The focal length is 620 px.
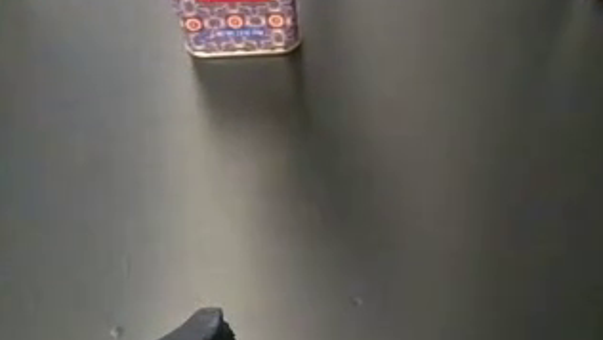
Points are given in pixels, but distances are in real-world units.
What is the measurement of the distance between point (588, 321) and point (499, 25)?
193mm

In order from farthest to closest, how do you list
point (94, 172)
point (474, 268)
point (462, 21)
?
point (462, 21) → point (94, 172) → point (474, 268)

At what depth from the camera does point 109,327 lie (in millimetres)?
286

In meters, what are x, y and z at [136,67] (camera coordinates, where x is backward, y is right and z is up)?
(-0.373, -0.092, 0.057)

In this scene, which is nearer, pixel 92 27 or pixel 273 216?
pixel 273 216

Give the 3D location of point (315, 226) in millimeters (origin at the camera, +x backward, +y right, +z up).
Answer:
(-308, 8, -28)

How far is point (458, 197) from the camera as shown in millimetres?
311

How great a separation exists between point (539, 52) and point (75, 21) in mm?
277

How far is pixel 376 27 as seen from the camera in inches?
15.03

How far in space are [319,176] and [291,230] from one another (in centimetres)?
3.4

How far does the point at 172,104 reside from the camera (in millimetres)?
357

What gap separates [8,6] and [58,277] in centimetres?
19.1

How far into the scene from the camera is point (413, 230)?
0.302m

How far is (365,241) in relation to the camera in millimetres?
301

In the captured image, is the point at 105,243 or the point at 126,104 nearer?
the point at 105,243

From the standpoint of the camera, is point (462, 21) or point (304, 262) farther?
point (462, 21)

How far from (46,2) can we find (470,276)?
0.302m

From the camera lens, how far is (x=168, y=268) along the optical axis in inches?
11.83

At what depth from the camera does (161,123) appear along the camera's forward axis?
1.146 feet

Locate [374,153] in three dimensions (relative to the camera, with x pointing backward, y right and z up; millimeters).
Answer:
(-330, 40, 8)

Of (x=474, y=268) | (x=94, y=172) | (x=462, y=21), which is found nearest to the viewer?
(x=474, y=268)

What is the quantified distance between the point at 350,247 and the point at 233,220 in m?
0.059

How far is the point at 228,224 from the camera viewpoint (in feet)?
1.023
